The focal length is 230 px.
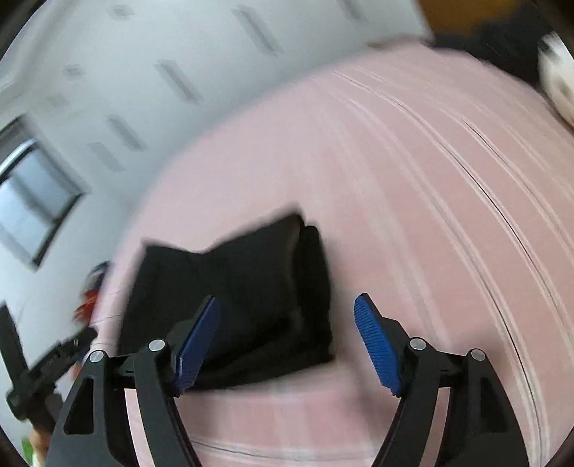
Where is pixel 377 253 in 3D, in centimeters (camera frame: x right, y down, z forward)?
(11.1, 2.4, 26.4)

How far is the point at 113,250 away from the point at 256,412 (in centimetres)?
278.0

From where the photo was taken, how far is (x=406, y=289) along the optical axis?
219 mm

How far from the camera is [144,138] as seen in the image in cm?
182.3

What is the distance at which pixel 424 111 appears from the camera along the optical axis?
0.390 meters

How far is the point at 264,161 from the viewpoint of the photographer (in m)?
0.556

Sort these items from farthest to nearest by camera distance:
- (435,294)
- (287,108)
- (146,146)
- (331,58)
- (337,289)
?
(146,146), (331,58), (287,108), (337,289), (435,294)

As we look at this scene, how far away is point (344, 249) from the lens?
29.2 centimetres

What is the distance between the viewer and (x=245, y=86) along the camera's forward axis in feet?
5.325

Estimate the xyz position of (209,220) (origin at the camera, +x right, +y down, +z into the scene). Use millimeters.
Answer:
(-182, -30, 514)

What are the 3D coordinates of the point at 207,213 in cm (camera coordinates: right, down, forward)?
(-19.5, -4.9, 53.8)

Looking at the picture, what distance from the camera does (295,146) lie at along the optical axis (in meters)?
0.531

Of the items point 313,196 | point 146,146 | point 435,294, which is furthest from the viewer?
point 146,146

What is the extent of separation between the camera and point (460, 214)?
0.232 meters

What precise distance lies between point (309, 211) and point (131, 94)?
7.220 feet

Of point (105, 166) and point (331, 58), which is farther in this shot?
point (105, 166)

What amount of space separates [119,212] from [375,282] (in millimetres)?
3053

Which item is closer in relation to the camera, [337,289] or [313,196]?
[337,289]

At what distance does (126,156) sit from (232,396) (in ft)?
8.517

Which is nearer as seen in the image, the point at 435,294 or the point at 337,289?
the point at 435,294

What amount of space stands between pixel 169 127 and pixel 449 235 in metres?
2.277

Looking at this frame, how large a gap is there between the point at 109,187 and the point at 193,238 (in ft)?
8.667

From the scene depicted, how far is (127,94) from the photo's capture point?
56.06 inches
